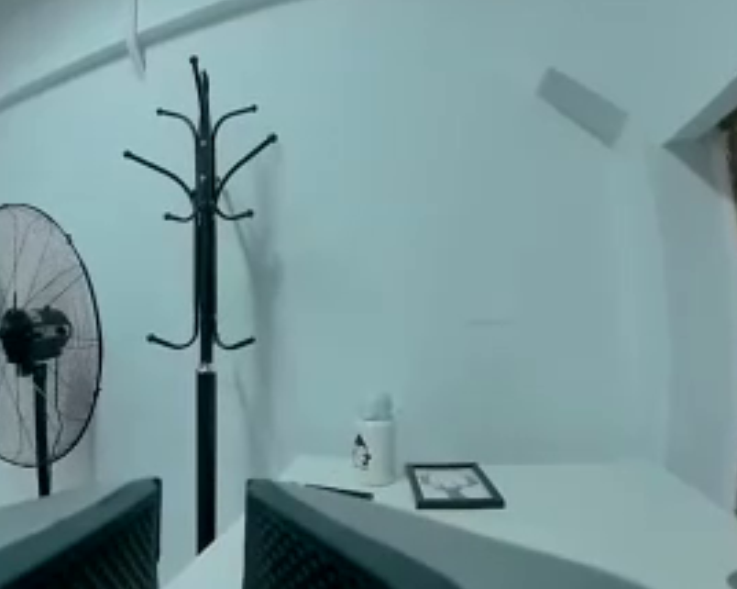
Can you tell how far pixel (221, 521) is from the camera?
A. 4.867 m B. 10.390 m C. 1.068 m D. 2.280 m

C

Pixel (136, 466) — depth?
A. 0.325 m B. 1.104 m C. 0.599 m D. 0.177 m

B

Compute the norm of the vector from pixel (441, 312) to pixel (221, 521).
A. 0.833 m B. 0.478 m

A

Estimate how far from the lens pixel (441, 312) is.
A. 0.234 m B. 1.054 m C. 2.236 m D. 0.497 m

B

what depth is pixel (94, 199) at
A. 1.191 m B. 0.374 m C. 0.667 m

A

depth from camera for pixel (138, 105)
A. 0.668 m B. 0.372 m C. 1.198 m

C

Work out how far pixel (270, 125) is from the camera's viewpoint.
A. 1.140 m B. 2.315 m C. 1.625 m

A

